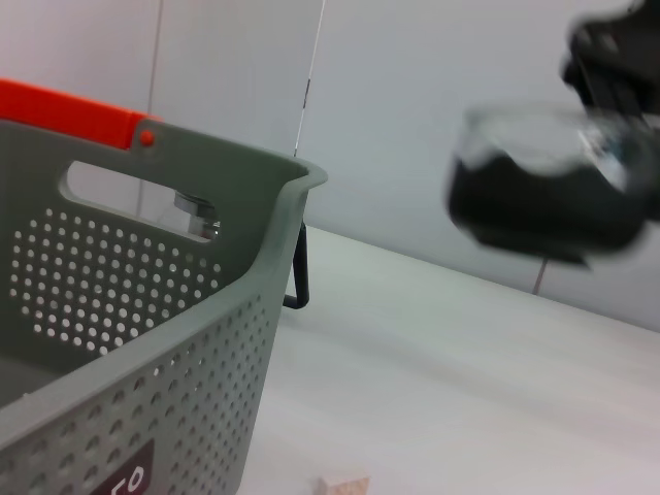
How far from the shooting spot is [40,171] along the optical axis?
0.40 m

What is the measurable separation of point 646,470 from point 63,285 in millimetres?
446

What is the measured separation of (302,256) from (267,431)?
0.18m

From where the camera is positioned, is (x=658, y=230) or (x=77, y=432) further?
(x=658, y=230)

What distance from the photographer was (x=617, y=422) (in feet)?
1.81

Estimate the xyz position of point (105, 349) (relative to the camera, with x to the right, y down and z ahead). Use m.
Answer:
(-0.140, 0.063, 0.408)

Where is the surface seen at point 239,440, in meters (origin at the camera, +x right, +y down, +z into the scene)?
(-0.042, 0.096, 0.321)

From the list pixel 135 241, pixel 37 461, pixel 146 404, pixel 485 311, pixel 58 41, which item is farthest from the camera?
pixel 485 311

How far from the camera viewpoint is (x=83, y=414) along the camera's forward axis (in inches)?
6.83

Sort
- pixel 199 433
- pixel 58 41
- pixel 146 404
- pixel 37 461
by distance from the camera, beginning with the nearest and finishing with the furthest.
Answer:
pixel 37 461 < pixel 146 404 < pixel 199 433 < pixel 58 41

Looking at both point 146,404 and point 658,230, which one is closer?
point 146,404

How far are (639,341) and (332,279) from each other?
37.7cm

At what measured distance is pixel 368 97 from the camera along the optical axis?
2.907ft

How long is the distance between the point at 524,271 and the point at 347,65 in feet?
1.24

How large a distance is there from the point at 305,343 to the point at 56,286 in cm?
23.0

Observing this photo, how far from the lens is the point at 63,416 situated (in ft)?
0.55

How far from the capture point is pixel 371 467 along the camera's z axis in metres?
0.42

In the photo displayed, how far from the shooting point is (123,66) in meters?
0.55

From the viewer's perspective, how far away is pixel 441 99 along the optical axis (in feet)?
2.80

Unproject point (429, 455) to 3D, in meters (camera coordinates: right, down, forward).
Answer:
(0.074, 0.143, 0.443)

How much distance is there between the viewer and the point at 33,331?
419 millimetres

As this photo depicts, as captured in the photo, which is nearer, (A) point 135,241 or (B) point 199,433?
(B) point 199,433

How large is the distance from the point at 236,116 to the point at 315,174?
477mm
